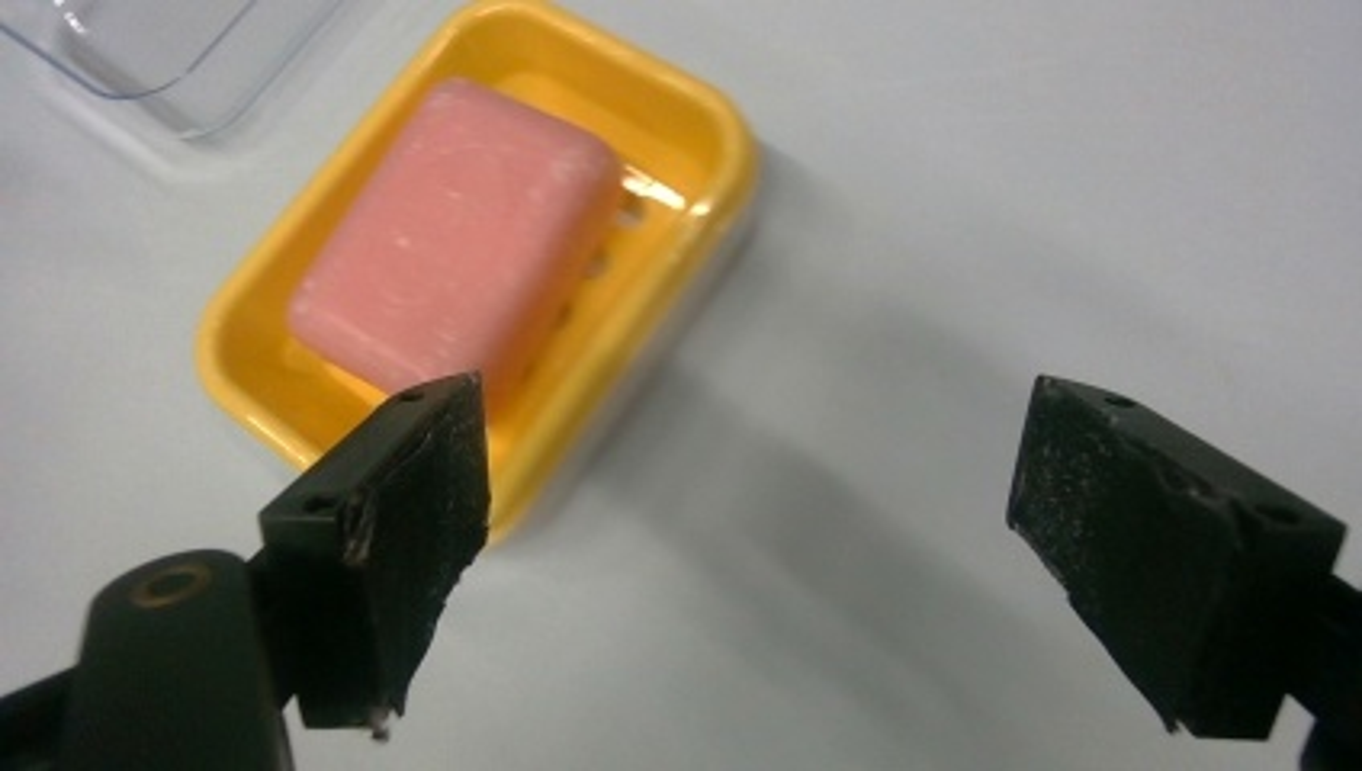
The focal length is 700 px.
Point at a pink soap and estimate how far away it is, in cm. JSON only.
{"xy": [451, 265], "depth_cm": 15.8}
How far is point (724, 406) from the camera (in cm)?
18.7
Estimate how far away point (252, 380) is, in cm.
16.9
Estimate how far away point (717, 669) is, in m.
0.171
